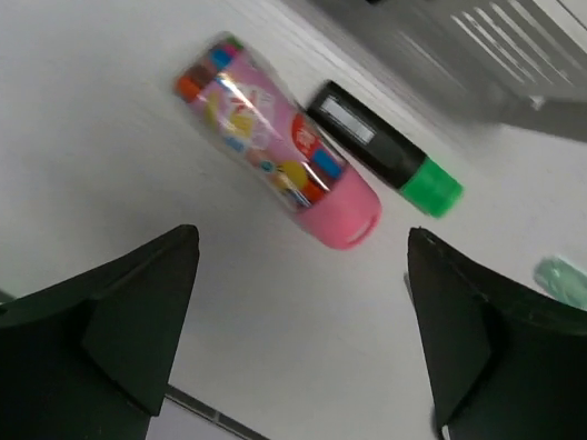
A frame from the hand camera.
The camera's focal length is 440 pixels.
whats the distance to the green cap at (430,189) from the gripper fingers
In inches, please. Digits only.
5.2
